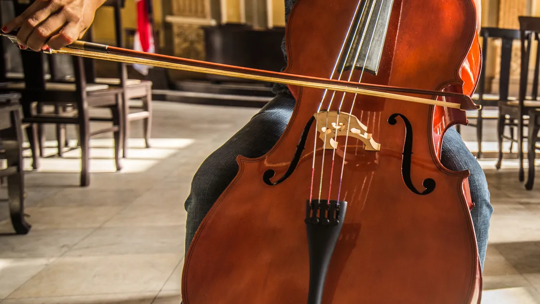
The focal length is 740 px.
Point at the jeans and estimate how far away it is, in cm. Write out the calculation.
Pixel: (269, 136)
Opposite edges: (204, 160), (485, 179)
Size in the image = sqrt((485 - 204)**2 + (179 - 160)**2) = 282 px
Real size ~ 42.0 cm
Distance from the camera = focal length * real size / size in the image = 740 * 42.0 / 282 = 110.2 cm
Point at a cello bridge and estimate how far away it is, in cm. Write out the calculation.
Pixel: (340, 129)
Opposite edges: (313, 115), (380, 144)
Size in the image = sqrt((380 - 313)**2 + (144 - 115)**2) = 73 px
Real size ~ 9.9 cm
Distance from the camera = focal length * real size / size in the image = 740 * 9.9 / 73 = 100.4 cm
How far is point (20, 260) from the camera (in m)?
1.545
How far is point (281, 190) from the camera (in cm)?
101.8
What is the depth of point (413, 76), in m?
1.079
